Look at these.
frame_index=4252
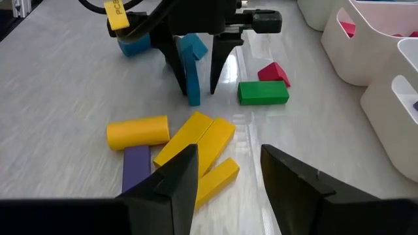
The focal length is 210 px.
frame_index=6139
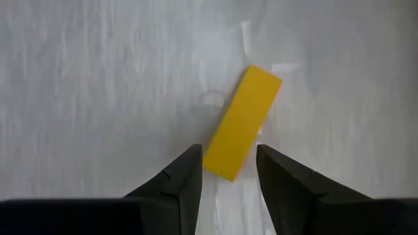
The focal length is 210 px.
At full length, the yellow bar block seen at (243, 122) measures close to 0.076m.
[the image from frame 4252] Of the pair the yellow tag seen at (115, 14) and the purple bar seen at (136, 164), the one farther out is the purple bar.
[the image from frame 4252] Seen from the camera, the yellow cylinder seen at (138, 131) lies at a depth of 0.215m.
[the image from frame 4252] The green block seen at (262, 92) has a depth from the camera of 0.268m.
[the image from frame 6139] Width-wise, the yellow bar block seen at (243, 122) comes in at 0.025m.
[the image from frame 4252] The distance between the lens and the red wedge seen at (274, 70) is 0.288m.
